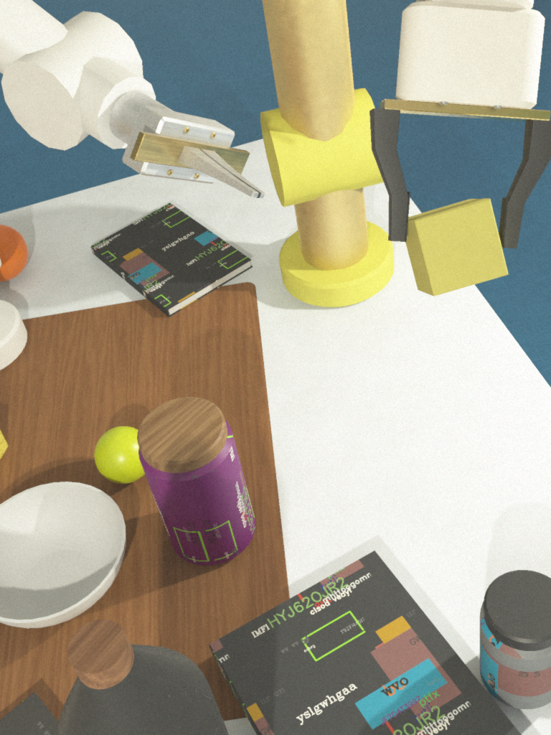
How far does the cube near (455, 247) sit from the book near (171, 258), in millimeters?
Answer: 657 mm.
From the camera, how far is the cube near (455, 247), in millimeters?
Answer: 594 mm.
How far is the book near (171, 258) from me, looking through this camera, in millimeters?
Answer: 1202 mm.
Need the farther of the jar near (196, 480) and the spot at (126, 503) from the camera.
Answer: The spot at (126, 503).
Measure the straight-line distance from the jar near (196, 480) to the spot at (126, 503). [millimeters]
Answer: 181 mm.
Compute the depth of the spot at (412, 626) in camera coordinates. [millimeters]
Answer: 777 mm.
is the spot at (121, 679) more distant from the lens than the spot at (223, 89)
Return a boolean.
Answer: False
